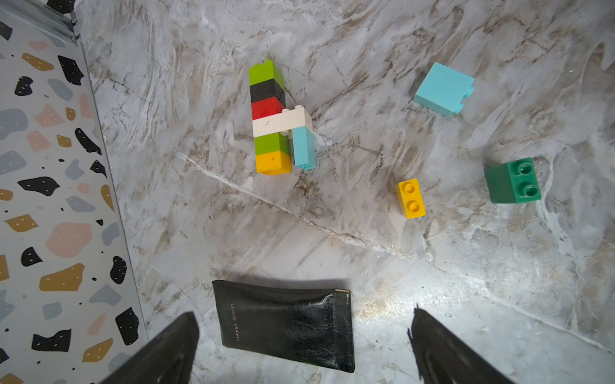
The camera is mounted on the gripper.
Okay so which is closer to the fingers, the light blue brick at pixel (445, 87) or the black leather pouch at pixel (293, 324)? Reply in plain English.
It would be the black leather pouch.
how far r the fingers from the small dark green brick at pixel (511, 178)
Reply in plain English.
The fingertips are 19.7 centimeters from the small dark green brick at pixel (511, 178).
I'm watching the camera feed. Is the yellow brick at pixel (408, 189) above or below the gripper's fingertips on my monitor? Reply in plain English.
In the shot, the yellow brick at pixel (408, 189) is above the gripper's fingertips.
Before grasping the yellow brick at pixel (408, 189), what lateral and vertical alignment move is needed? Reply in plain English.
The offset is 9.5 centimeters right and 0.7 centimeters up.
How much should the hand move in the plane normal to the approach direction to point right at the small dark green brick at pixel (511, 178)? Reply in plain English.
The sideways and vertical offset from the gripper's axis to the small dark green brick at pixel (511, 178) is 16.7 centimeters right and 2.5 centimeters up.
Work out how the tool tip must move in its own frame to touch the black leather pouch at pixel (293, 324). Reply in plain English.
Using the gripper's own axes, the move from the fingertips to the black leather pouch at pixel (293, 324) is 1.2 centimeters left, 14.6 centimeters down and 10.0 centimeters forward.
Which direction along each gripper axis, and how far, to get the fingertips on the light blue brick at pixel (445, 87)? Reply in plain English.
Measured from the fingertips in gripper coordinates, the light blue brick at pixel (445, 87) lies 13.6 centimeters right, 8.5 centimeters up and 16.8 centimeters forward.
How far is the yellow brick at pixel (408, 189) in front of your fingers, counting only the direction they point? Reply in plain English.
Close to 11.7 centimeters.
